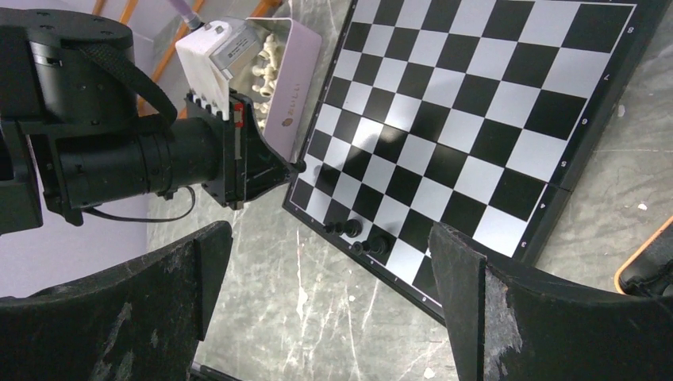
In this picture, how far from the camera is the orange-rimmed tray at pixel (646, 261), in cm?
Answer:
The camera is 20.3 cm from the orange-rimmed tray at pixel (646, 261).
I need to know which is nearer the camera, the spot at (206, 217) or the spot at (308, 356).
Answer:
I'd say the spot at (308, 356).
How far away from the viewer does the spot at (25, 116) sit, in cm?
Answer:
The spot at (25, 116) sits about 19.7 cm away.
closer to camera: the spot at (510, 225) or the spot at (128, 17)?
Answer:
Looks like the spot at (510, 225).
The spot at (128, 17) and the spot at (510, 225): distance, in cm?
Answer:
Looks like 56.2 cm.
